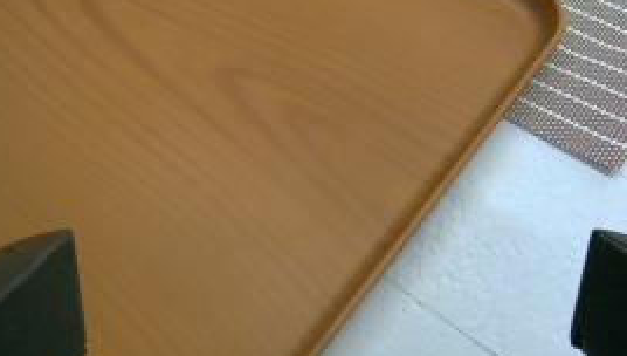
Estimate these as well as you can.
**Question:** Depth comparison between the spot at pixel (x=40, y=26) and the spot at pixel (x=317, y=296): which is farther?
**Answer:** Farther: the spot at pixel (x=40, y=26)

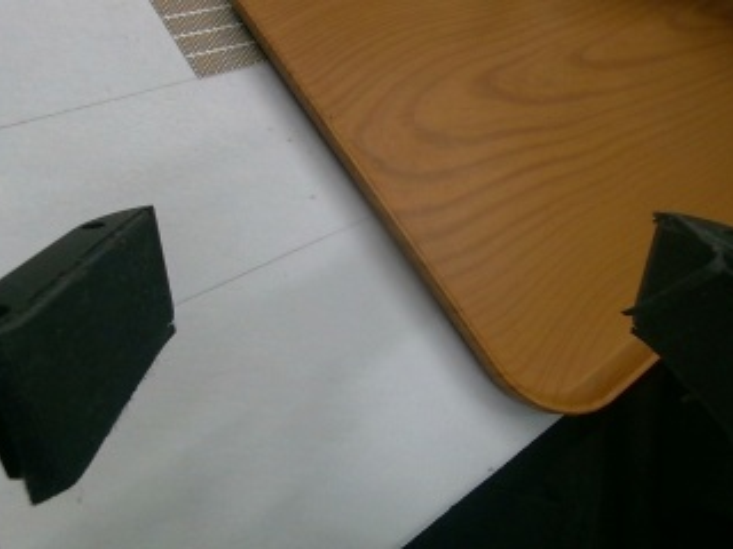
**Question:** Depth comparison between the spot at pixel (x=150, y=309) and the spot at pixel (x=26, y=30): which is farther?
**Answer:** Farther: the spot at pixel (x=26, y=30)

